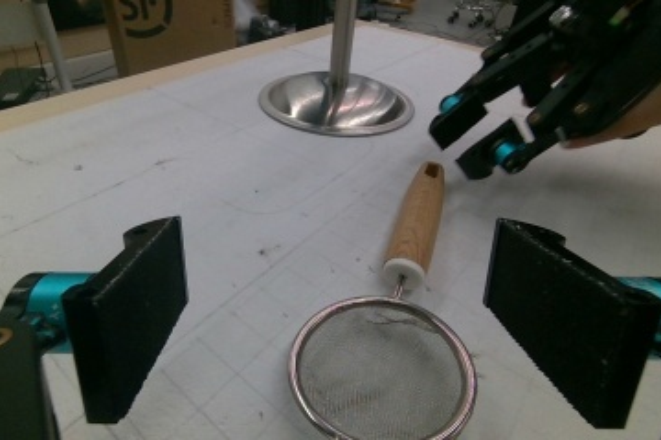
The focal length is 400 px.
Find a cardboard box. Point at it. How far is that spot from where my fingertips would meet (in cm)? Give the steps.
Where the fingertips would meet: at (331, 246), depth ≈ 11.4 cm
Cardboard box: at (166, 32), depth ≈ 169.0 cm
Ahead = object depth - fingertip depth = 169.0 - 11.4 = 157.6 cm
Right of the fingertips ≈ -57.1 cm
Down from the fingertips ≈ -81.1 cm
Total distance = √(ahead² + right² + down²) = √(157.6² + (-57.1)² + (-81.1)²) = 186.2 cm
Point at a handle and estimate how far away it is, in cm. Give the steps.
Position in the image: (412, 242)
Edges: (396, 218), (435, 230)
Apparent size = √((435 - 396)² + (230 - 218)²) = 41 px
Real size ≈ 2.2 cm
Distance from the camera = focal length · real size / apparent size = 400 · 2.2 / 41 = 21.5 cm
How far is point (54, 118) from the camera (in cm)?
33.4
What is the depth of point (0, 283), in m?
0.19
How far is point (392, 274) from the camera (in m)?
0.20
